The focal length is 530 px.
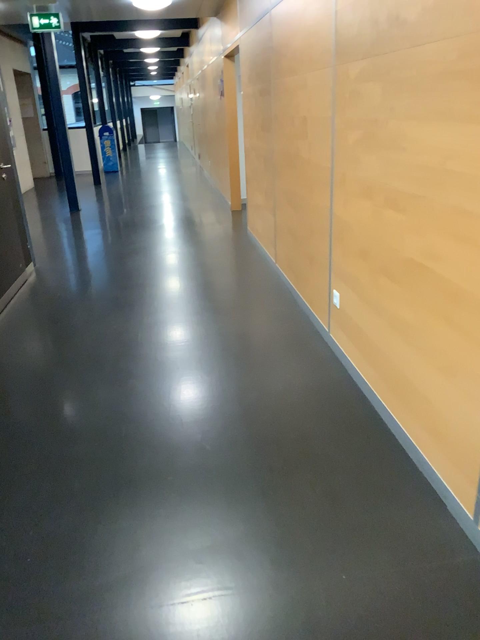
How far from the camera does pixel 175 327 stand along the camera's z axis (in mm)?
3633

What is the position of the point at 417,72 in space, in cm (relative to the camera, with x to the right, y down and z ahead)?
(62, -83, 184)

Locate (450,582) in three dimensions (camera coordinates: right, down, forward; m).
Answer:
(0.65, 0.83, 1.63)

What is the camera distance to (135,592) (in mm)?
1653

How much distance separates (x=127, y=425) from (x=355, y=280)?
134 cm

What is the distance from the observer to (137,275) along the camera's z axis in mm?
4777

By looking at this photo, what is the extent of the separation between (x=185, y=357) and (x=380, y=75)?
6.07ft

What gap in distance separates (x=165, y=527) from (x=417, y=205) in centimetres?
149

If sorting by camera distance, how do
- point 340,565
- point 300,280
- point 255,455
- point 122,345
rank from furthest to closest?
point 300,280, point 122,345, point 255,455, point 340,565

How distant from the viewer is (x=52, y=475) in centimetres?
220

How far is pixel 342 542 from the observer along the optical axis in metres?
1.80

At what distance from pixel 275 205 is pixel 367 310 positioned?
206cm

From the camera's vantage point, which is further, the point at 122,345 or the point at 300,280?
the point at 300,280

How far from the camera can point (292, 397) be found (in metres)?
2.71

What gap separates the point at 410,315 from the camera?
6.90 ft

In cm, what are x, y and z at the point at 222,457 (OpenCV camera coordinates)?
(-7, 62, 228)

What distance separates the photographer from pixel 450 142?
1678 mm

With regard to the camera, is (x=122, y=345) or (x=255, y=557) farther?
(x=122, y=345)

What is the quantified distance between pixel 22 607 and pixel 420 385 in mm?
1564

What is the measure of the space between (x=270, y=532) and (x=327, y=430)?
0.68m

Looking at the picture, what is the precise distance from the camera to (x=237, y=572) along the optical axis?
1704mm

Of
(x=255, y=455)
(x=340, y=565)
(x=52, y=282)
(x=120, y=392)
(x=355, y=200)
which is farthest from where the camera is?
(x=52, y=282)

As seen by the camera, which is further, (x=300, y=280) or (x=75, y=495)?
(x=300, y=280)
